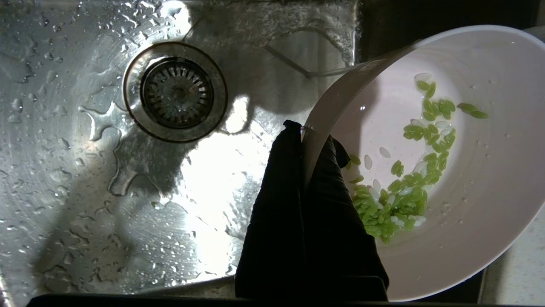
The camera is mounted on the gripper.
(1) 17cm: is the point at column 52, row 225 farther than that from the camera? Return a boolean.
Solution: True
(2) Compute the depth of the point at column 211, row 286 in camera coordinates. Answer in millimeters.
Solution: 407mm
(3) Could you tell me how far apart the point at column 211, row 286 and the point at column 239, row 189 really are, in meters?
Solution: 0.158m
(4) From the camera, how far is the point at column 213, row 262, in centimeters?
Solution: 39.8cm
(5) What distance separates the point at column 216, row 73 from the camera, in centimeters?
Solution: 32.4cm
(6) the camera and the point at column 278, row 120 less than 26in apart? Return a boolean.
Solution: True
